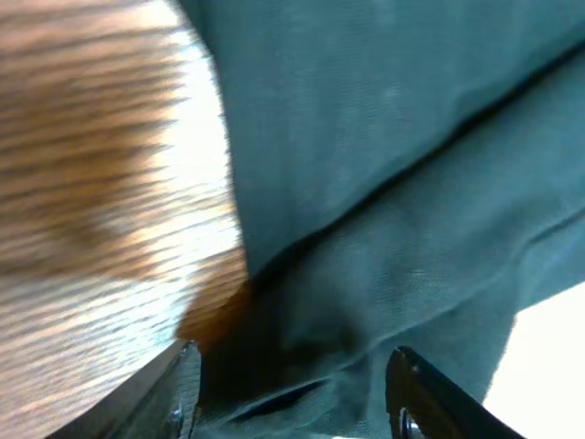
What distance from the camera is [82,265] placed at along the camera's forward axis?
0.329 ft

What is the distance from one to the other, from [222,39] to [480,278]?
0.108m

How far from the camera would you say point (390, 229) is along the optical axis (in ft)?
0.385

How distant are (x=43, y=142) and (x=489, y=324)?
5.97 inches

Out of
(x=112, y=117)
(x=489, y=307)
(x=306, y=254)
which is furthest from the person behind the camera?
(x=489, y=307)

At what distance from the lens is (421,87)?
10.9 cm

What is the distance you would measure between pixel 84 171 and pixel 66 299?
0.035m

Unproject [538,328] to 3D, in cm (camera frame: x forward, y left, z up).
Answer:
(18.9, -12.0, -5.3)

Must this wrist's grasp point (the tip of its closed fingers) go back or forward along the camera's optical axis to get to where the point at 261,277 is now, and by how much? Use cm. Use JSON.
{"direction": "forward", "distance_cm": 2.4}

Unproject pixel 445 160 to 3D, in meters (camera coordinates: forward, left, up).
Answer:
(0.119, -0.046, 0.018)

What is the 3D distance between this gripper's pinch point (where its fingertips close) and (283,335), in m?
0.023

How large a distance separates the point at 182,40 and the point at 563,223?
14.9cm

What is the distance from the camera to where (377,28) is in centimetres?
9.7

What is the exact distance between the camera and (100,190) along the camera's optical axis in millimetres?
95

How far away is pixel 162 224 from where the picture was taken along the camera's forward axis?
103mm

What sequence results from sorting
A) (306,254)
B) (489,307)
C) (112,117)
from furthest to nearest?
(489,307) → (306,254) → (112,117)

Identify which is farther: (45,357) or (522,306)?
(522,306)

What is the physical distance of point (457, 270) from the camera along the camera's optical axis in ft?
0.418

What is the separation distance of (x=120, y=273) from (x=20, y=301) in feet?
0.079

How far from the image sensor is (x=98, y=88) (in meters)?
0.086

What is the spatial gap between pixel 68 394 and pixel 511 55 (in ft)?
0.535

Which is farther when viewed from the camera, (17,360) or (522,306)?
(522,306)

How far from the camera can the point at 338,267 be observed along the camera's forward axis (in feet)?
0.382

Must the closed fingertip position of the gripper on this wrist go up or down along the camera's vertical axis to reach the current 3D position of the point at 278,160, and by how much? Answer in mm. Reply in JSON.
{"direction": "up", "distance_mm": 49}

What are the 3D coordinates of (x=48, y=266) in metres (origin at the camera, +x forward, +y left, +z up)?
(0.097, 0.060, -0.012)

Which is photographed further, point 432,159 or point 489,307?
point 489,307

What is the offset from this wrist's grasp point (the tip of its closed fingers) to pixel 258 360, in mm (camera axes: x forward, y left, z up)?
(24, 10, -9)
